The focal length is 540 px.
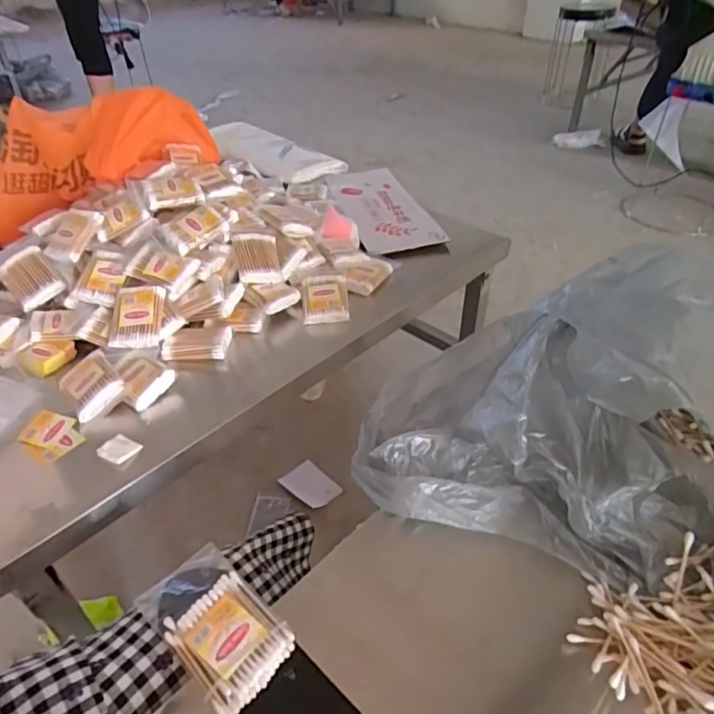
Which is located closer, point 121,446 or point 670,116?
point 121,446

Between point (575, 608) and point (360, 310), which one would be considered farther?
point (360, 310)

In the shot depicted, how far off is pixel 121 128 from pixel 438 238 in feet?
1.64

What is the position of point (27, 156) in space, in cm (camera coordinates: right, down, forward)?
(-48.2, -29.3, 78.5)

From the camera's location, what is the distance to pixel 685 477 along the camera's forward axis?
15.64 inches

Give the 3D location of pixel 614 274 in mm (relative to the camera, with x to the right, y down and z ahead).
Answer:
(253, -81, 528)

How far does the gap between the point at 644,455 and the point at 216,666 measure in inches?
13.06

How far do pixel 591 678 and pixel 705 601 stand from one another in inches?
3.84

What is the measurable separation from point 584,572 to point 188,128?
76.8 cm

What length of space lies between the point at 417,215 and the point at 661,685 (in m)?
0.74

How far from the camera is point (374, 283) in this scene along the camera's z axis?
2.427ft

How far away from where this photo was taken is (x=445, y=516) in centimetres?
42.3

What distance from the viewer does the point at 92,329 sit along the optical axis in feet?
2.05

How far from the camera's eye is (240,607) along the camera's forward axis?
37.8cm

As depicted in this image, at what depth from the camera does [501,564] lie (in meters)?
0.41

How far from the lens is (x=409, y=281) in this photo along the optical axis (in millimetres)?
773

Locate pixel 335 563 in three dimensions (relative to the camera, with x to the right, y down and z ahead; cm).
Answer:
(-1.6, 15.9, 41.5)

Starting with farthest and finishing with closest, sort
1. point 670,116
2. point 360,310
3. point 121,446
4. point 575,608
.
point 670,116
point 360,310
point 121,446
point 575,608

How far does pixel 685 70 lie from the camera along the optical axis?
169.0cm

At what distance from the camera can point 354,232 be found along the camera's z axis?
84.6 centimetres

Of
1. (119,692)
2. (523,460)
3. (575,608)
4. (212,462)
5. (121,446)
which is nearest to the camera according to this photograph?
(119,692)

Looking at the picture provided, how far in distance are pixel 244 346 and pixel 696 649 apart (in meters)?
0.52
